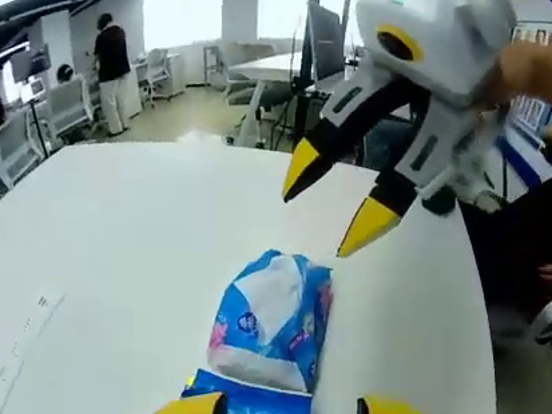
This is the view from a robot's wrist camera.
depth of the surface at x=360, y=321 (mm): 281
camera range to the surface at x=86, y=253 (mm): 365
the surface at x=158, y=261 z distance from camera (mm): 351
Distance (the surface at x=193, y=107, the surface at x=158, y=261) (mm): 3457
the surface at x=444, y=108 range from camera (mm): 143
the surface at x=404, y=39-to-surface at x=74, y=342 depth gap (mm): 132
